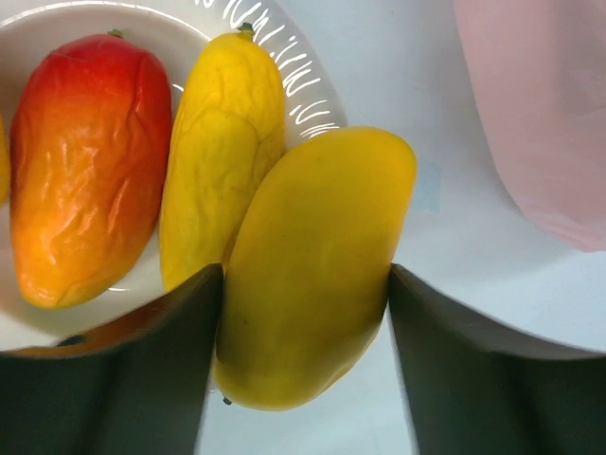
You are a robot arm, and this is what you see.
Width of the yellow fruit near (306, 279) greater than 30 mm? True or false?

True

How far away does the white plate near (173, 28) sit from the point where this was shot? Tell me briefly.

Close to 165 mm.

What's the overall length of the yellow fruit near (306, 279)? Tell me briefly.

106 mm, roughly.

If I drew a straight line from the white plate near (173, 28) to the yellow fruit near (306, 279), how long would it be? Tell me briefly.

Around 127 mm.

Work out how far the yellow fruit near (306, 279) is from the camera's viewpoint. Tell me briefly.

Around 120 mm.

